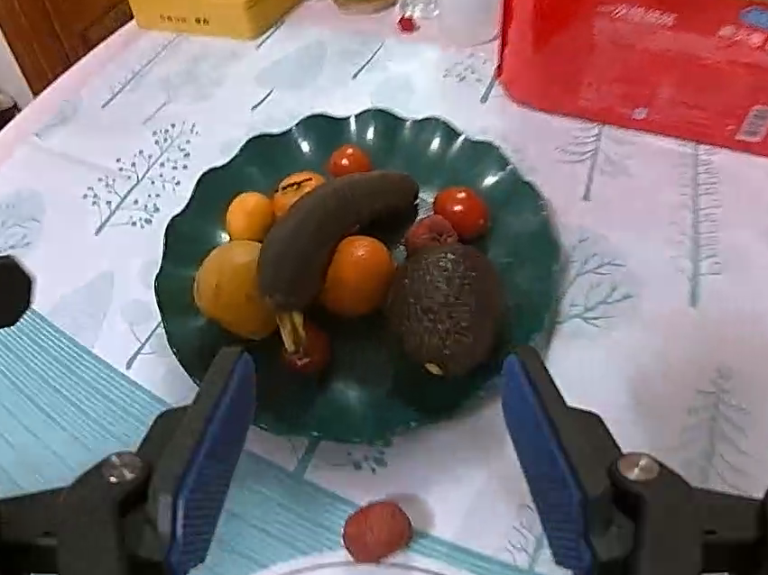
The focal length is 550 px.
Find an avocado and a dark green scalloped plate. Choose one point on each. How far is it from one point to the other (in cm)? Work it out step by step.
Avocado: at (444, 308), depth ≈ 25.5 cm
Dark green scalloped plate: at (521, 191), depth ≈ 34.0 cm
Difference in the image plane ≈ 8.3 cm
Depth difference = 34.0 − 25.5 = 8.5 cm
Total distance = √(difference in the image plane² + depth difference²) = √(8.3² + 8.5²) = 11.9 cm
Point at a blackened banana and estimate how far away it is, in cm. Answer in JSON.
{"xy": [340, 218], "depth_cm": 29.7}
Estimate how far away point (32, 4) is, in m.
1.020
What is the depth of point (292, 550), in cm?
23.2
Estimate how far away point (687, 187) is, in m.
0.363
